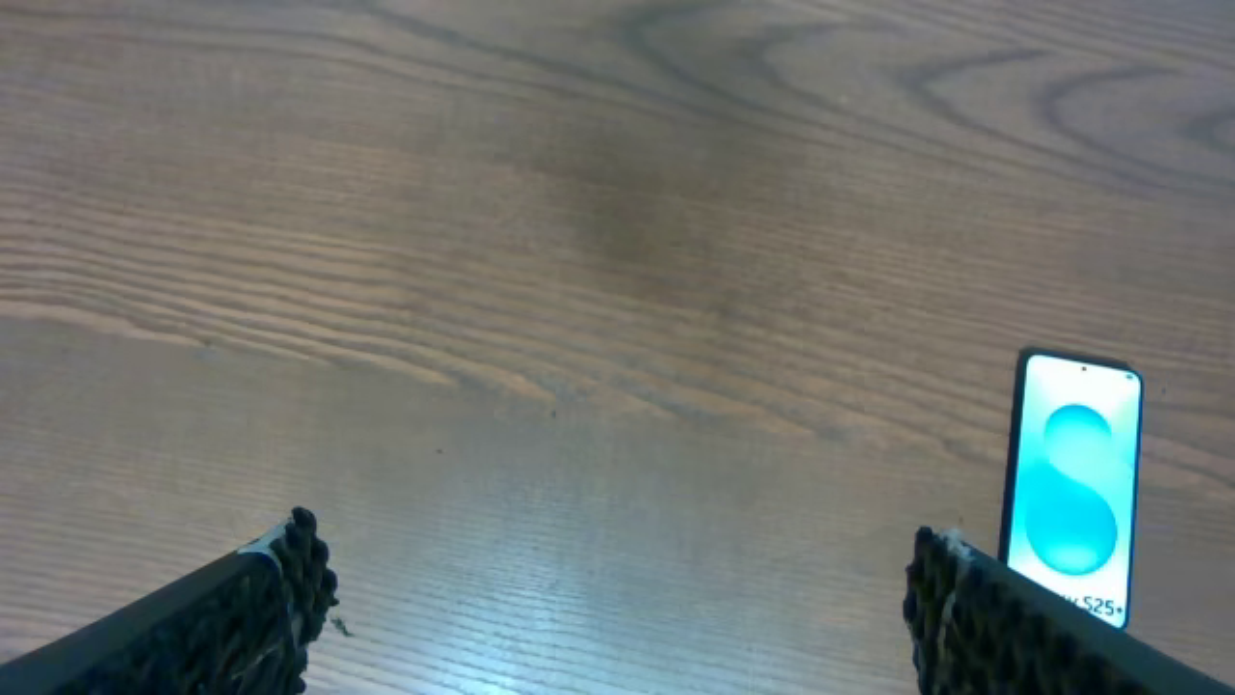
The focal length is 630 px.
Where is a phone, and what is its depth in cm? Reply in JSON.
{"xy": [1073, 452], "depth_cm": 37.8}
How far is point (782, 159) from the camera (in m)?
0.410
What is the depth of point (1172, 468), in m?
0.387
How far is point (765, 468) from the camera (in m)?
0.380
